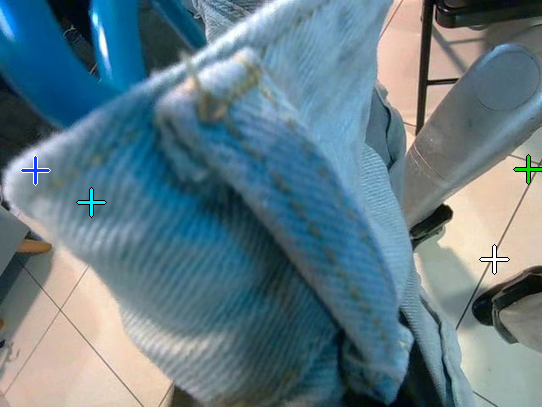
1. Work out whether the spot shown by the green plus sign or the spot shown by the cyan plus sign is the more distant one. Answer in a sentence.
The spot shown by the green plus sign is farther.
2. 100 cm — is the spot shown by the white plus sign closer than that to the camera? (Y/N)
Y
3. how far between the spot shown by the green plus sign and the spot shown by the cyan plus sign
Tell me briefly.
Best guess: 99.3 cm.
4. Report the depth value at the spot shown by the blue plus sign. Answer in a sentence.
It's about 6.1 cm away.
